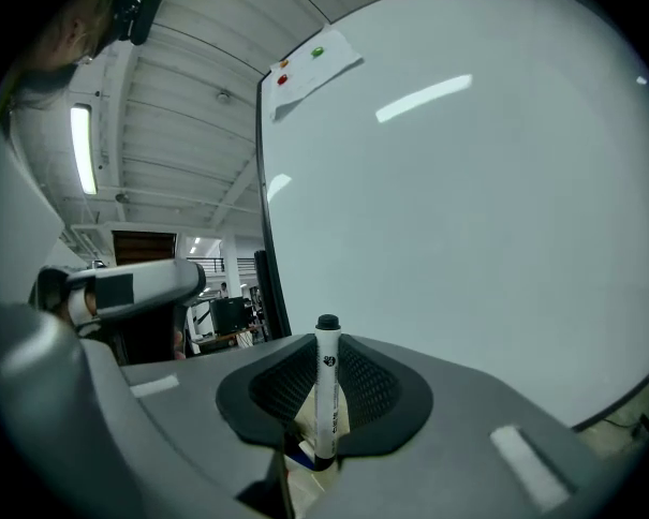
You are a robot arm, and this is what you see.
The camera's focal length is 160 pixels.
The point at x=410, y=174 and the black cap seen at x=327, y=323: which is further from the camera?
The point at x=410, y=174.
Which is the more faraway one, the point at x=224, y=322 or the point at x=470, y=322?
The point at x=224, y=322.
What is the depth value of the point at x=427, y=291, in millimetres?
About 115 mm.
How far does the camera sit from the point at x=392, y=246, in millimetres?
About 134 mm.
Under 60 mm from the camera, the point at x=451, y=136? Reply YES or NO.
NO.
